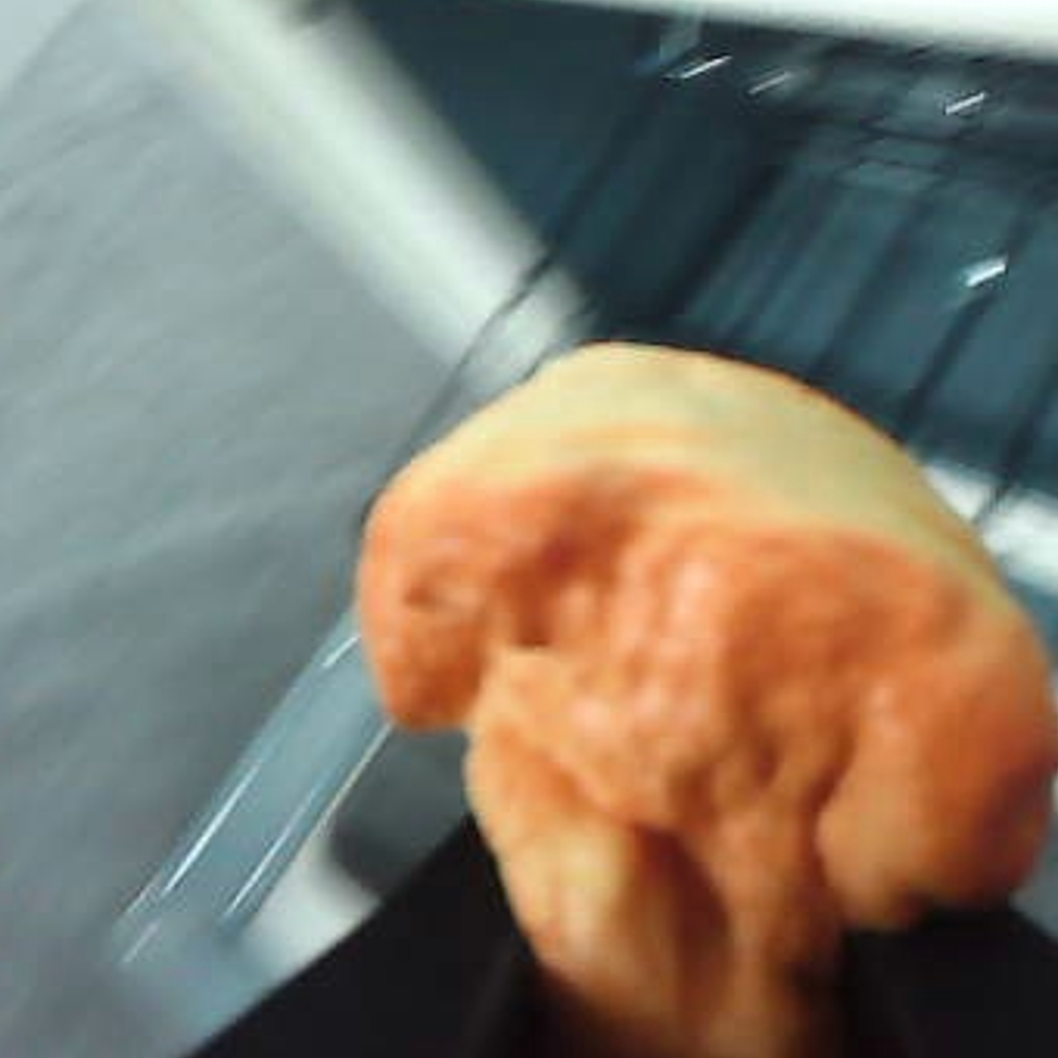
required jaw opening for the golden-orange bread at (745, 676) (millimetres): 34
